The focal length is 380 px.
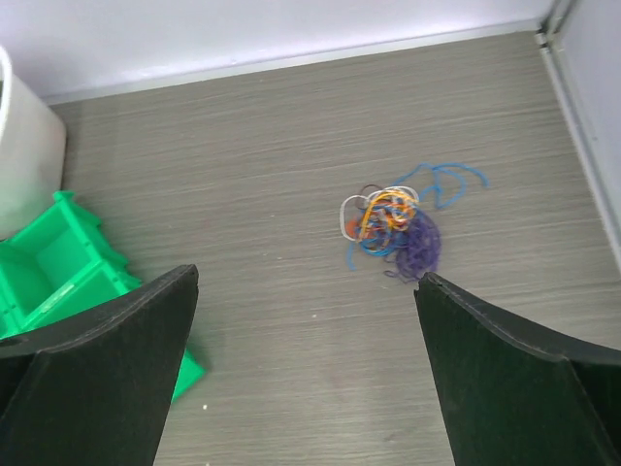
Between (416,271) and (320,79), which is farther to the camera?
(320,79)

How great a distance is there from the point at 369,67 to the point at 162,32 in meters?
0.33

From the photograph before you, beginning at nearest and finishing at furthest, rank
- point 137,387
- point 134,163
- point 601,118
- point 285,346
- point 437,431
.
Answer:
point 137,387 < point 437,431 < point 285,346 < point 601,118 < point 134,163

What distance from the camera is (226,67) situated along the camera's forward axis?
634 millimetres

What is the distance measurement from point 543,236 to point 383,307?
0.22 meters

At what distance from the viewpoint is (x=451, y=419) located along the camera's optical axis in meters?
0.11

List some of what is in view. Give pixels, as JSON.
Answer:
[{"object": "cables", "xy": [393, 228]}]

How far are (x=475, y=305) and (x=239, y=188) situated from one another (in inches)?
18.89

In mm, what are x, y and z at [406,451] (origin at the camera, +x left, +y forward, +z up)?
(-104, 415, -241)

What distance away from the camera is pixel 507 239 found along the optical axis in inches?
18.80

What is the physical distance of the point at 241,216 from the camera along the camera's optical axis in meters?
0.54

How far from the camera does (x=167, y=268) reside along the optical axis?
0.53m

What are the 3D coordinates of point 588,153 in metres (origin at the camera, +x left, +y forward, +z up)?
(-0.368, 0.500, 0.105)

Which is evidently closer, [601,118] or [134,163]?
[601,118]

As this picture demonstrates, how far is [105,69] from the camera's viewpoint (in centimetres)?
65.0

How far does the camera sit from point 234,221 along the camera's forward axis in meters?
0.54

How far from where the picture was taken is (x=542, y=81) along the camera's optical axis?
54.7 centimetres

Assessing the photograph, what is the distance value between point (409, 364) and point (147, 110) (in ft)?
1.83
